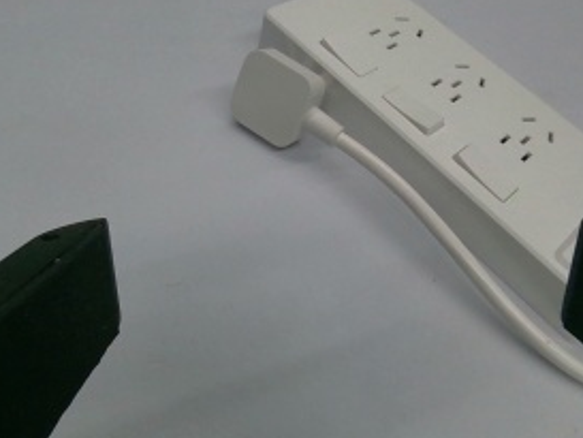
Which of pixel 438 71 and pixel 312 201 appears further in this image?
pixel 438 71

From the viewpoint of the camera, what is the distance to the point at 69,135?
208mm

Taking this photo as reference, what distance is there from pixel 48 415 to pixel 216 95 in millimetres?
188

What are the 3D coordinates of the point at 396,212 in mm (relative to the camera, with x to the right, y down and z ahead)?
(48, -3, 212)

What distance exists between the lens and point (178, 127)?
0.22 meters

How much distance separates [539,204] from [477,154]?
34 millimetres

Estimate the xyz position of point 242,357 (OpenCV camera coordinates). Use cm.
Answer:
(-1.8, 5.0, 16.7)

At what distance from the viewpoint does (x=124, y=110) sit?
0.724 feet

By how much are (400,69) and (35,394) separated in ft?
0.69

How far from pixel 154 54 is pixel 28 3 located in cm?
7.2

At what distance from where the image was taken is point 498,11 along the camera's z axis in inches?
12.53

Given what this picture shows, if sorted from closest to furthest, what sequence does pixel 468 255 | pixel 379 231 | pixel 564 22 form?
pixel 468 255 < pixel 379 231 < pixel 564 22

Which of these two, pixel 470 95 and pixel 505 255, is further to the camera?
pixel 470 95

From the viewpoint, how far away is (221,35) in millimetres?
259

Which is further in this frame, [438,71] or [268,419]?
[438,71]

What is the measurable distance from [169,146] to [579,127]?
0.23m

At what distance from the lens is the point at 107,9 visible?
10.09 inches

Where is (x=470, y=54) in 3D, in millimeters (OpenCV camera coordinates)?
(96, -88, 246)

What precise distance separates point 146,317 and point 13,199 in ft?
0.24

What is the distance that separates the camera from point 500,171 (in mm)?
201

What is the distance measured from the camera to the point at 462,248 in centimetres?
18.5

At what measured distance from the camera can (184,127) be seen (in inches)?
8.69

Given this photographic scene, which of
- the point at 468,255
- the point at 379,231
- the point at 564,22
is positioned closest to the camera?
the point at 468,255
